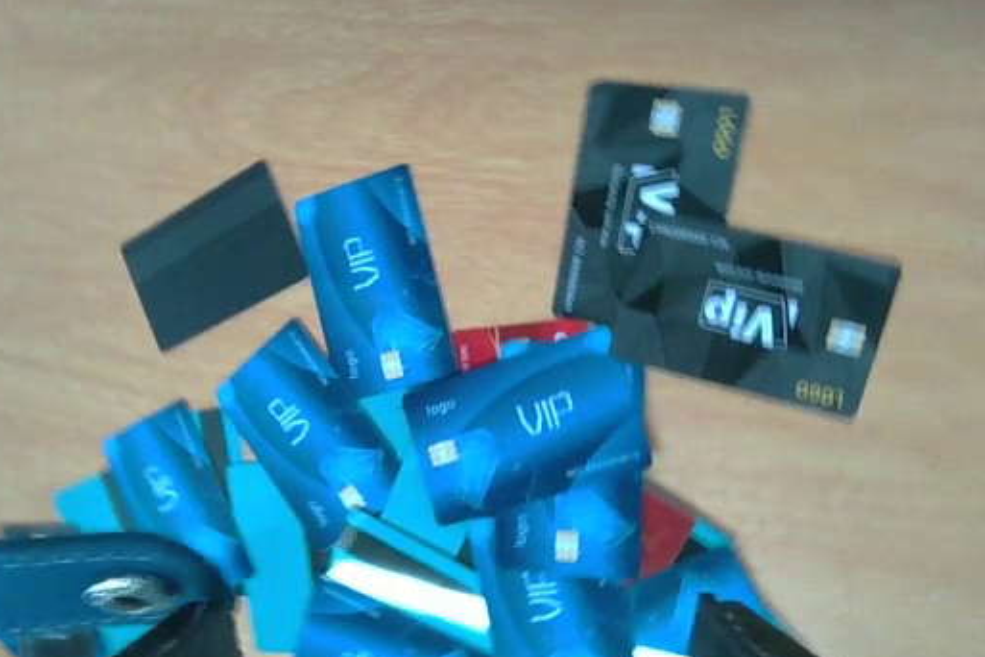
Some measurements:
> Rotate the picture so its left edge becomes the top. Is the blue chip card near <363, 233> now above or below the black VIP card near <659, 146>? Format: JSON
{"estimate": "above"}
> Which side of the blue chip card near <363, 233>, right or left in the camera view, faces away from the black VIP card near <659, 146>? Format: JSON
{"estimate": "left"}
